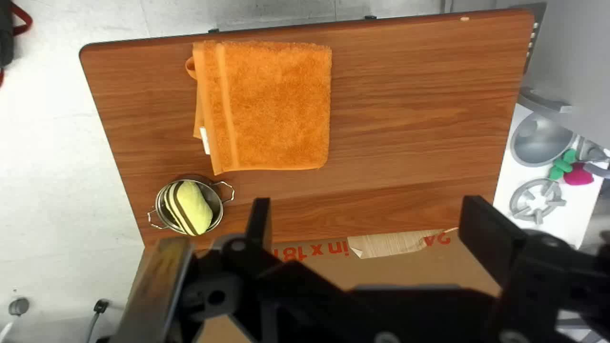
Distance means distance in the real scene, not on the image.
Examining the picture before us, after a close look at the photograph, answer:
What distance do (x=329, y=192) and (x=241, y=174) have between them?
13.8 centimetres

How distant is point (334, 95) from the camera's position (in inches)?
18.65

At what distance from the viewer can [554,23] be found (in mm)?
545

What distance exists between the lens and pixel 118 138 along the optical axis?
0.492 m

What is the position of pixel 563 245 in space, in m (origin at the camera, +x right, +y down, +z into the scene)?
(0.084, 0.024, 0.115)

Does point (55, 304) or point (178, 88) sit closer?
point (178, 88)

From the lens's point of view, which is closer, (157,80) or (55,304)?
(157,80)

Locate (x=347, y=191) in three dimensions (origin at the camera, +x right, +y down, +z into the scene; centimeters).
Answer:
(6.4, 2.9, 55.0)

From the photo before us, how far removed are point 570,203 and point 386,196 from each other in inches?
19.14

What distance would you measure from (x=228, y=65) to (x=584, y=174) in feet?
2.333

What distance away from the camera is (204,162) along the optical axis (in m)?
0.513

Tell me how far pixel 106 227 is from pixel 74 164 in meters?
0.308

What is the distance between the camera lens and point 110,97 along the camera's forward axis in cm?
46.4

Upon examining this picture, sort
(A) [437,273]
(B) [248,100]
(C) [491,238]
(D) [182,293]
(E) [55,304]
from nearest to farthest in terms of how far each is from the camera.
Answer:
(D) [182,293]
(C) [491,238]
(B) [248,100]
(A) [437,273]
(E) [55,304]

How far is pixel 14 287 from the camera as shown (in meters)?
1.626

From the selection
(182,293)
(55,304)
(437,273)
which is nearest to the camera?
(182,293)

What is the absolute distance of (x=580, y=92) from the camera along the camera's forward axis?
51.9 cm

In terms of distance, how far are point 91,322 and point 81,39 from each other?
1.360 metres

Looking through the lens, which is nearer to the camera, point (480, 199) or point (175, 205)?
point (480, 199)

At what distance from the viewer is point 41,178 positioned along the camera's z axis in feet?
4.476

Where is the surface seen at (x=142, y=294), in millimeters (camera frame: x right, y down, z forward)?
(-42, 31, 90)

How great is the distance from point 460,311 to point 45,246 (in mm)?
1879

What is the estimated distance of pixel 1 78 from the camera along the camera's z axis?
1163 mm
